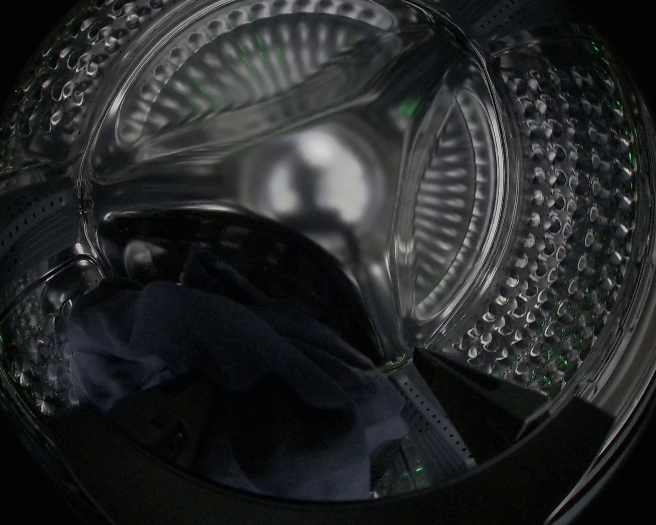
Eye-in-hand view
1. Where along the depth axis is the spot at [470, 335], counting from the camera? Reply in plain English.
Estimated at 19.4 cm.
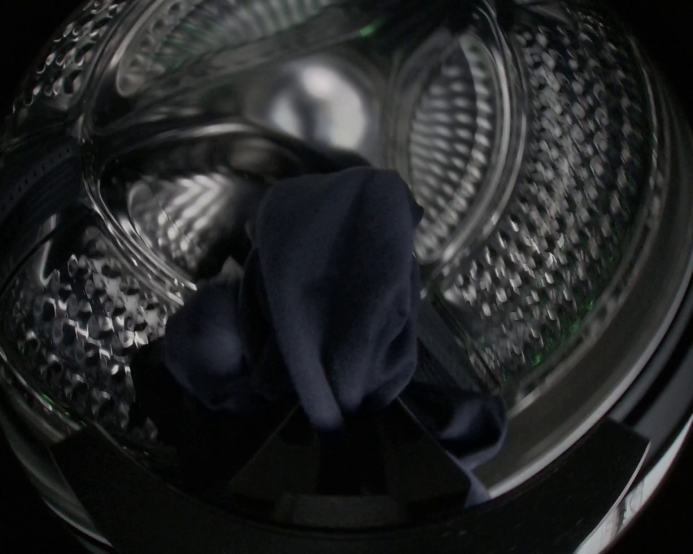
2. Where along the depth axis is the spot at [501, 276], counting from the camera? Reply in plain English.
Estimated at 20.3 cm.
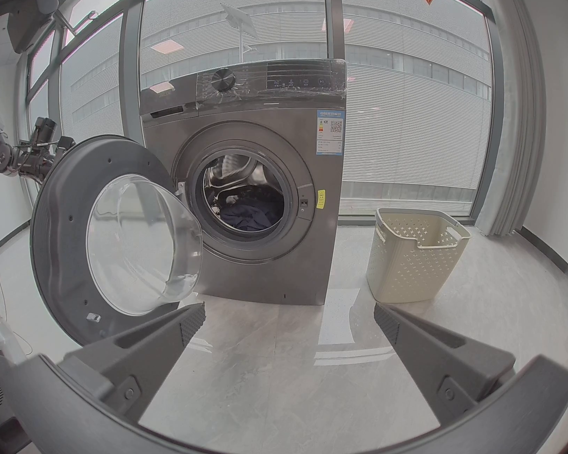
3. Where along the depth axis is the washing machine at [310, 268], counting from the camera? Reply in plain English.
Estimated at 61.9 cm.
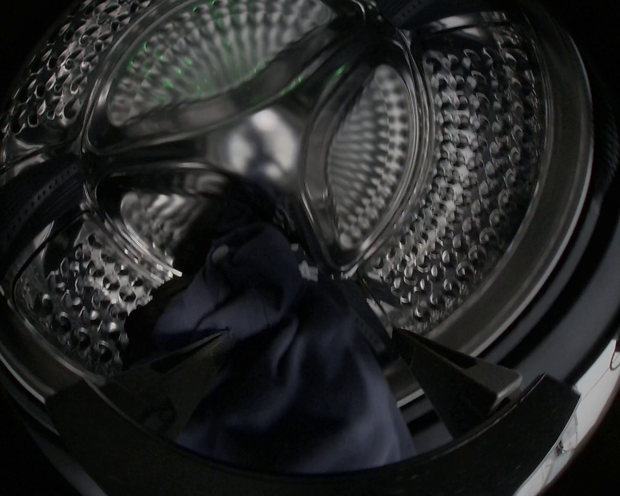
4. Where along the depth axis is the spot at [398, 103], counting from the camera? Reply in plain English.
Estimated at 20.7 cm.
